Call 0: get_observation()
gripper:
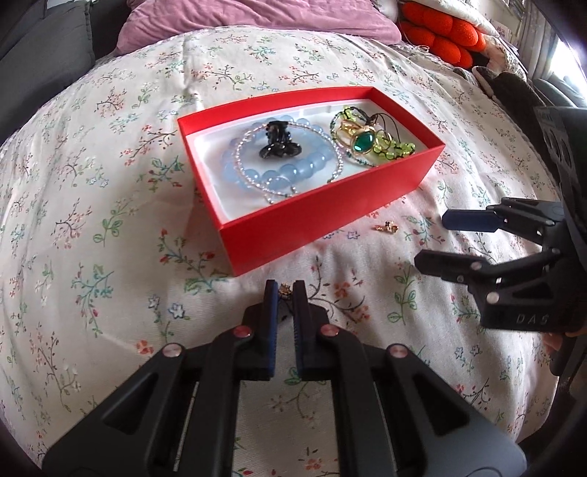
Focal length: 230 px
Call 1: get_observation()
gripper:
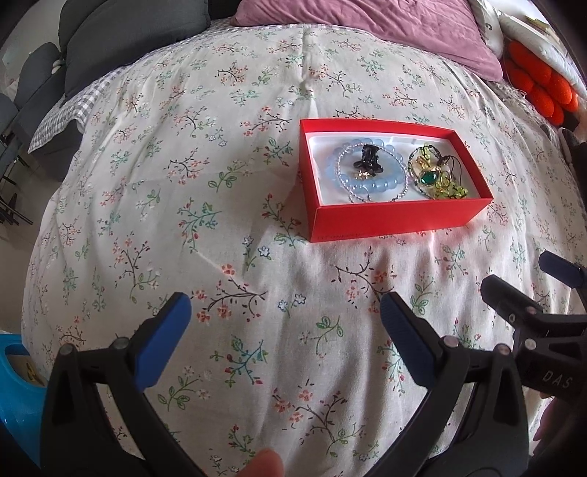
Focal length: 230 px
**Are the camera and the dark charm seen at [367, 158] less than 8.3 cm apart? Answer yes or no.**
No.

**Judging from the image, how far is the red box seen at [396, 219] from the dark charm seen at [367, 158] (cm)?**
Roughly 5.4 cm.

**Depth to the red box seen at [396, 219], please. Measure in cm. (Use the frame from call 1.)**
Roughly 16.1 cm.

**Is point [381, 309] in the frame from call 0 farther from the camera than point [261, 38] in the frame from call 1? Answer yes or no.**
No.

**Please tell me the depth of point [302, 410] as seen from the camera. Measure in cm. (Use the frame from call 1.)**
Roughly 12.9 cm.

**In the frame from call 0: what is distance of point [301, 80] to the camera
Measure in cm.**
Roughly 25.0 cm.

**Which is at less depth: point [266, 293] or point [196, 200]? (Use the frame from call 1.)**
Point [266, 293].

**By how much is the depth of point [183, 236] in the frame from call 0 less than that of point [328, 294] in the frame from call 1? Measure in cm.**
3.6 cm.

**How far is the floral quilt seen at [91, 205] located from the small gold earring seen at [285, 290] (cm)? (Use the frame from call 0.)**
Roughly 17.3 cm.

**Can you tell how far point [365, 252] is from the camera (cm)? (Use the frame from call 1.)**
Roughly 18.3 cm.

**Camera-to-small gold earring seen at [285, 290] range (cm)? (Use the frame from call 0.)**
Roughly 12.6 cm.

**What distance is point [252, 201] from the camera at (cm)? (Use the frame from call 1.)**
Roughly 20.2 cm.

